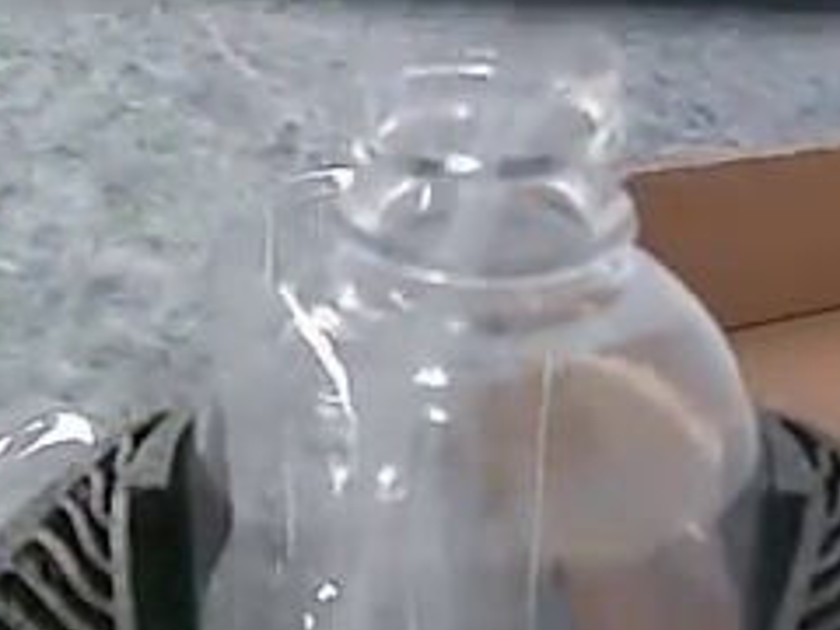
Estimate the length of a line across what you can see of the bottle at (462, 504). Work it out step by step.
Physical size ≈ 3.9 cm
Opposite edges: (210, 496), (724, 513)
Apparent size = √((724 − 210)² + (513 − 496)²) = 514 px
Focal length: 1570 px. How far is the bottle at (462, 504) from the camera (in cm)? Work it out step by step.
Distance = focal length × physical size ÷ apparent size = 1570 × 3.9 ÷ 514 = 11.9 cm
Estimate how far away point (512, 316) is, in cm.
11.6
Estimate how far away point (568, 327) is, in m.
0.116
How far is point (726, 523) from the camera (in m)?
0.117
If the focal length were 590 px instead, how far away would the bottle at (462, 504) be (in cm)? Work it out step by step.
Distance = focal length × physical size ÷ apparent size = 590 × 3.9 ÷ 514 = 4.5 cm
